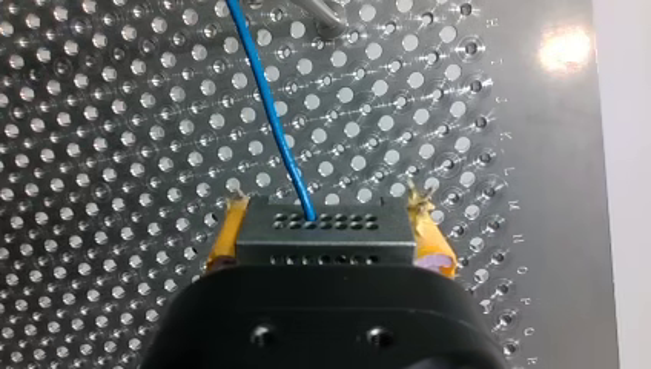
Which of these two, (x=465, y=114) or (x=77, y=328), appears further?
(x=77, y=328)

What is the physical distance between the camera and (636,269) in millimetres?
271

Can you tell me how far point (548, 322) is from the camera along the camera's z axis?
0.278 meters

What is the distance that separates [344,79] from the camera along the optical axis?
10.32 inches

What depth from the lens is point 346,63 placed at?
0.260 meters

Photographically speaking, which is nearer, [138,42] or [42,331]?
[138,42]

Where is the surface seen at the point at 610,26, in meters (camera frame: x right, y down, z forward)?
(0.149, -0.085, 0.240)

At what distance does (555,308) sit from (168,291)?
9.71 inches

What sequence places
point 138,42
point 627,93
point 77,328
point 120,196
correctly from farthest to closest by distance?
point 77,328 → point 120,196 → point 138,42 → point 627,93

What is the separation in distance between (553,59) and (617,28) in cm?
3.7

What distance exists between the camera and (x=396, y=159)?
0.268m

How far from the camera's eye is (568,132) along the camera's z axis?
0.251m

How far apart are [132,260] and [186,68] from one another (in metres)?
0.135

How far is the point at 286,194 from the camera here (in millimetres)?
286

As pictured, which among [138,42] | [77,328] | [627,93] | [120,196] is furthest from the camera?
[77,328]

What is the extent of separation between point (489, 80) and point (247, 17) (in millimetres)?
139

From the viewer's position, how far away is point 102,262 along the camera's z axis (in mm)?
317

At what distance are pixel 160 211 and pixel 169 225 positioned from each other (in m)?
0.011

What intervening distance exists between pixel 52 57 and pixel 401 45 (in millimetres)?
214

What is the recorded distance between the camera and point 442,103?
0.257 m

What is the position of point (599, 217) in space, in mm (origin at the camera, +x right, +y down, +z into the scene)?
(154, 16, 259)

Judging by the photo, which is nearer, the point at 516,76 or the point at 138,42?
the point at 516,76

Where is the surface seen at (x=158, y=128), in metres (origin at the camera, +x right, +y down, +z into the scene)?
(-0.103, -0.038, 0.288)
